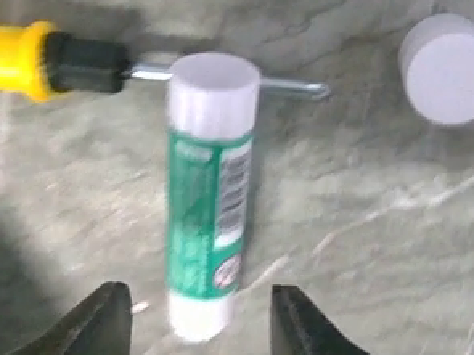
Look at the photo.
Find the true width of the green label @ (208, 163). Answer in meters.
Roughly 0.02m.
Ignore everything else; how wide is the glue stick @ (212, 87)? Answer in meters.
Roughly 0.02m.
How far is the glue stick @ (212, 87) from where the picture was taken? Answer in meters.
Roughly 0.15m.
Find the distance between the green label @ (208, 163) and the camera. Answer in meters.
Roughly 0.16m.
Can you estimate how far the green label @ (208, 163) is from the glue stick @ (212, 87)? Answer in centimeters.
Roughly 2cm.
